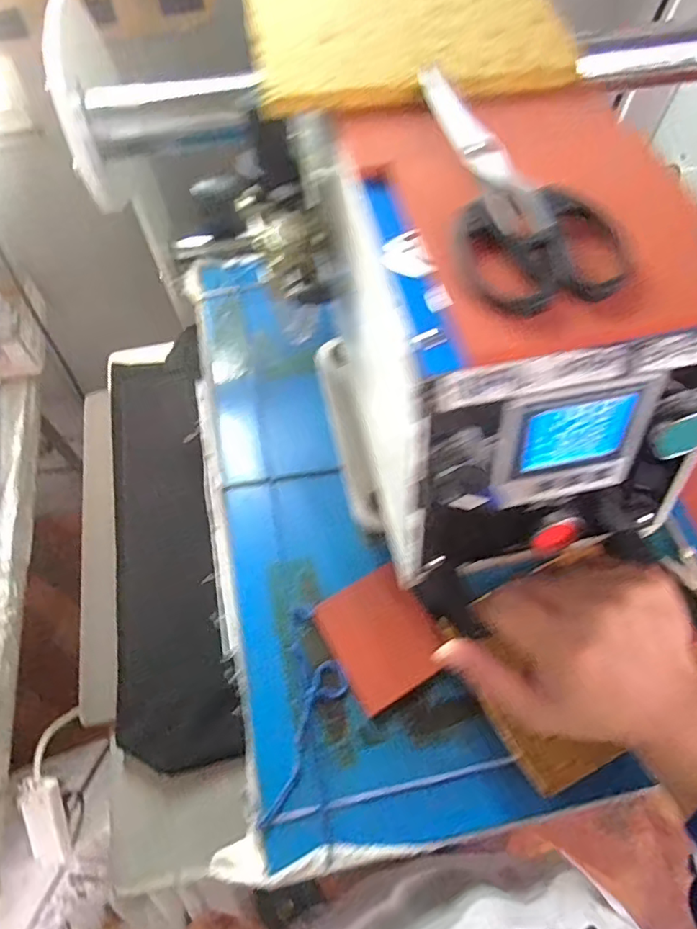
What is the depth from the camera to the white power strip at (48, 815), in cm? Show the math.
Edge pixels: (31, 776), (50, 865)
Physical size across the line of sight: about 11.3 cm
Size in pixels = sqrt((50 - 31)^2 + (865 - 776)^2) = 91 px
Focal length: about 550 px
Depth = focal length * physical size / size in pixels = 550 * 11.3 / 91 = 68.3 cm
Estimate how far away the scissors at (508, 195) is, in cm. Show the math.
Edge pixels: (419, 83), (632, 269)
Physical size across the line of sight: about 13.2 cm
Size in pixels = sqrt((632 - 419)^2 + (269 - 83)^2) = 283 px
Depth = focal length * physical size / size in pixels = 550 * 13.2 / 283 = 25.7 cm
